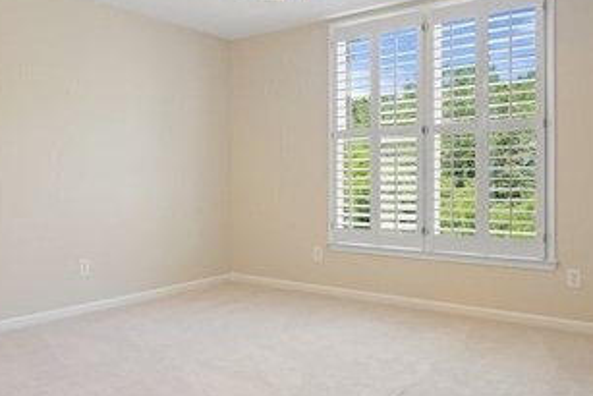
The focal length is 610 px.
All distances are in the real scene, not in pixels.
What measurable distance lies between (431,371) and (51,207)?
2.87m

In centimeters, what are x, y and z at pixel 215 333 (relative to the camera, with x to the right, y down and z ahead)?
(-56, 91, 409)

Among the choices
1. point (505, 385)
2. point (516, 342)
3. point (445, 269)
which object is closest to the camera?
point (505, 385)

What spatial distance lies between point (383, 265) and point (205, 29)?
2675 mm

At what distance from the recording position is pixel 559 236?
14.1 feet

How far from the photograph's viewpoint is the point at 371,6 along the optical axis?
16.4ft

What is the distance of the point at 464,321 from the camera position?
449cm

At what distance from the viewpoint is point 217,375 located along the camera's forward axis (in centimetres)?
324

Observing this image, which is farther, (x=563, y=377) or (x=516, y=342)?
(x=516, y=342)

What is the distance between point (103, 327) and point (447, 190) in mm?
2713

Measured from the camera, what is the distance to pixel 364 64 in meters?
5.17

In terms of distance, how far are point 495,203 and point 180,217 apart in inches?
105

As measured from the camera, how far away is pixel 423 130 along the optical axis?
479cm

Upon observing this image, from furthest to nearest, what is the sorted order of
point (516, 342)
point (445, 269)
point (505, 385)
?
point (445, 269) > point (516, 342) > point (505, 385)

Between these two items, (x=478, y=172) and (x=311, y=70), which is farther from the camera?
(x=311, y=70)

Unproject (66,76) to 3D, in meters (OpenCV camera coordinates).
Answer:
(-1.74, -0.92, 4.47)

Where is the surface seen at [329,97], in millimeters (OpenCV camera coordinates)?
(271, -875, 5355)

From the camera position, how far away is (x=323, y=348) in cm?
378

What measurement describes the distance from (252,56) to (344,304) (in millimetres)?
2512

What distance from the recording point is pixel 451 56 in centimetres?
467

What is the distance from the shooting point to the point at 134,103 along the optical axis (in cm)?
502

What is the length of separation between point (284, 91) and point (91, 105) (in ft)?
5.90

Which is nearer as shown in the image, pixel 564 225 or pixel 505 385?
pixel 505 385
